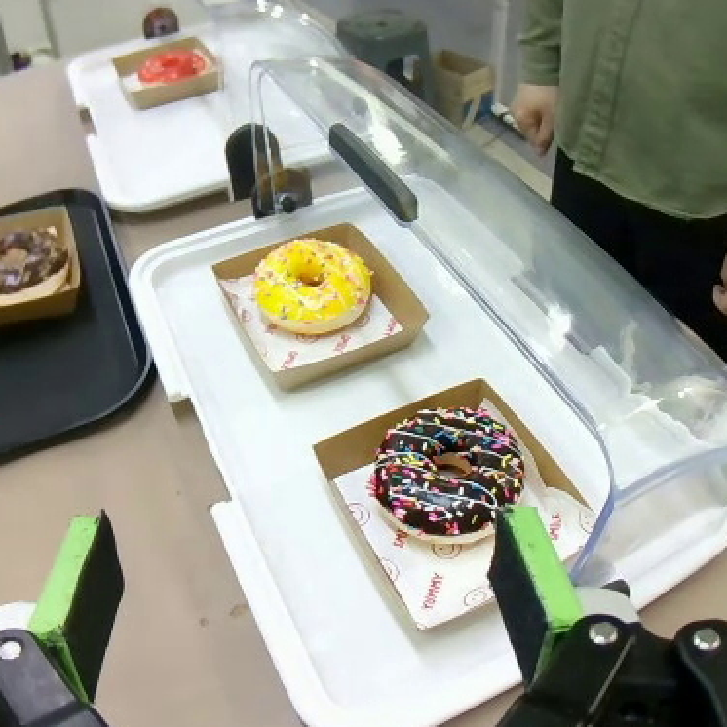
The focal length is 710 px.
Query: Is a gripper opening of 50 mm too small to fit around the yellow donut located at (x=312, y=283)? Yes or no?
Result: Yes.
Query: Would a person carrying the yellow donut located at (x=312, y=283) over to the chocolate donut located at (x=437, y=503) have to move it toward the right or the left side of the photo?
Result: right
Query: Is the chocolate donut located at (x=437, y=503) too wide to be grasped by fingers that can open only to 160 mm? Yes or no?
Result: No.
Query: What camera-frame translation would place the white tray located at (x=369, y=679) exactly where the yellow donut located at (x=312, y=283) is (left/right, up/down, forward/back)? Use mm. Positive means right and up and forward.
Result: -41, 225, 213
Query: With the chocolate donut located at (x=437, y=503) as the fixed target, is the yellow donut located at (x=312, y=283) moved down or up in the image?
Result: down
